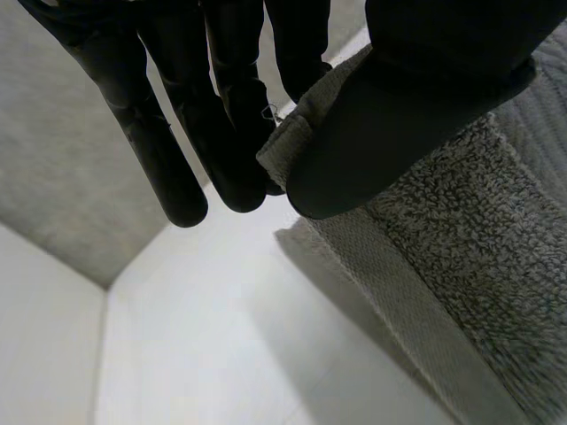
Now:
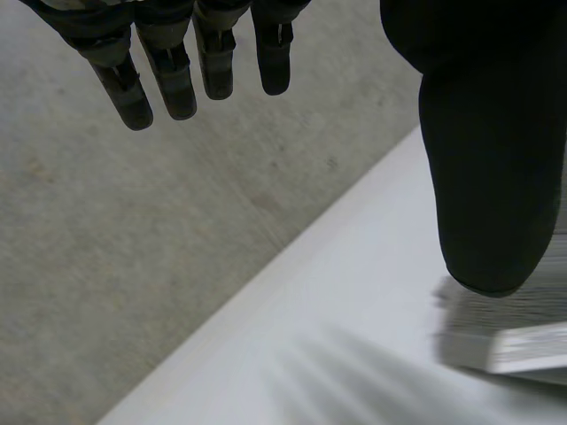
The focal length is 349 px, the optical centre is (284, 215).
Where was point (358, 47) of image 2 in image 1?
out of view
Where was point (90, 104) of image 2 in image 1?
out of view
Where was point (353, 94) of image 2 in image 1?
out of view
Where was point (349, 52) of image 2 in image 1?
out of view
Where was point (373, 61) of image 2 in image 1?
out of view
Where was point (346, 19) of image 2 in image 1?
out of view
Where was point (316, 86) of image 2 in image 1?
out of view
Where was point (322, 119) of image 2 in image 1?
out of view
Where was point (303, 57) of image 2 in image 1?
out of view
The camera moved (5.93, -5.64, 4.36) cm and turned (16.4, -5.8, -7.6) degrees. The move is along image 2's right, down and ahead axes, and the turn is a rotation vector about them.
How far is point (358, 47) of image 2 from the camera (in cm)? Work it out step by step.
Same point in image 1: out of view, so can't triangulate
Estimated depth ~ 73.5 cm
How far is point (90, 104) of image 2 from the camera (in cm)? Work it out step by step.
Same point in image 1: out of view, so can't triangulate
Estimated depth ~ 59.8 cm
